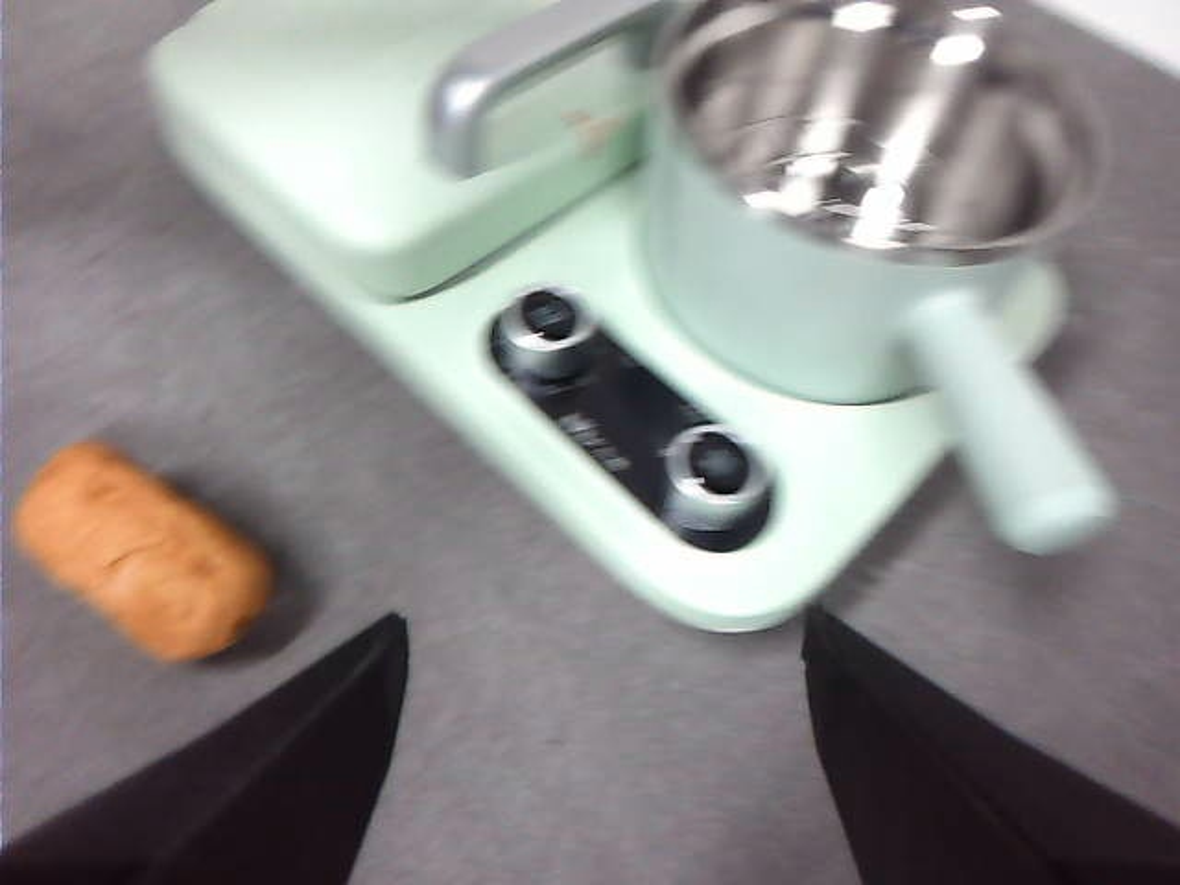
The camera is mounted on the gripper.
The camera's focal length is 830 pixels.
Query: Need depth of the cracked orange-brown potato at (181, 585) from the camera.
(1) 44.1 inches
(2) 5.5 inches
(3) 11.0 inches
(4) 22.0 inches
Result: 3
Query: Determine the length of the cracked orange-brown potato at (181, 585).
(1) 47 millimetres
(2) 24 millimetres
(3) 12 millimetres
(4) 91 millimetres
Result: 4
